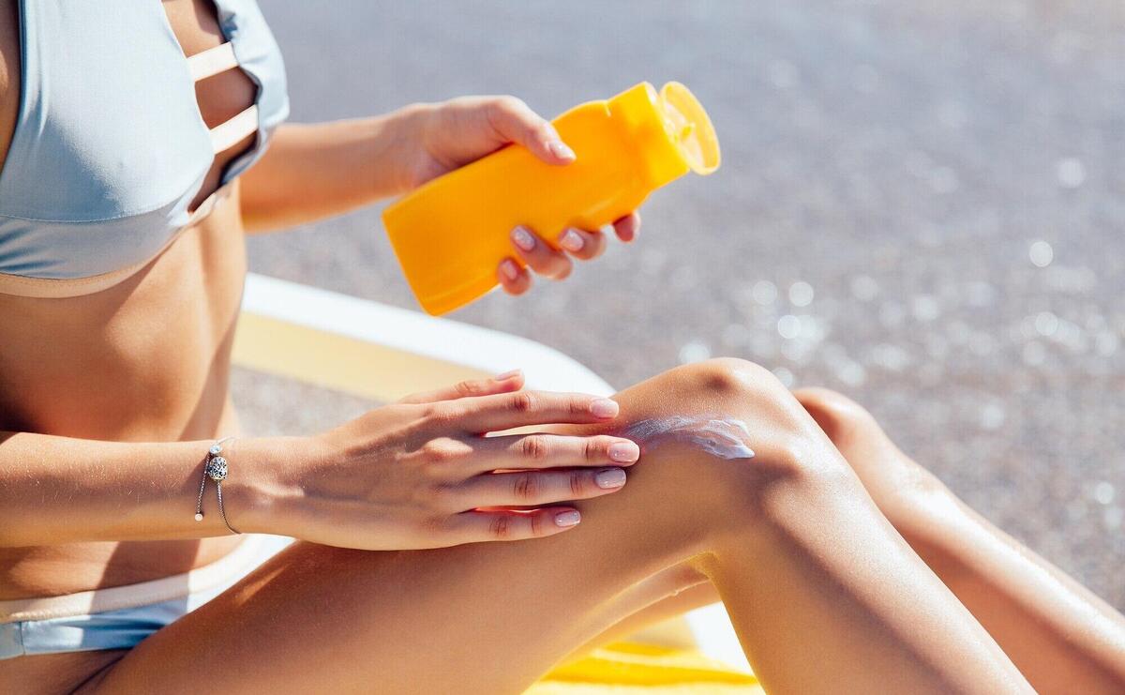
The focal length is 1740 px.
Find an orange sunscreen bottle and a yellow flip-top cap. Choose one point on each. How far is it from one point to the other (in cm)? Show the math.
Orange sunscreen bottle: at (545, 192), depth ~ 91.3 cm
Yellow flip-top cap: at (691, 128), depth ~ 90.8 cm
Difference across the image ~ 8.3 cm
Depth difference = 91.3 - 90.8 = 0.5 cm
Total distance = sqrt(difference across the image**2 + depth difference**2) = sqrt(8.3**2 + 0.5**2) = 8.3 cm
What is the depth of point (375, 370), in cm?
124.6
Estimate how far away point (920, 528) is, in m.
0.891
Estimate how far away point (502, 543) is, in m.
0.771
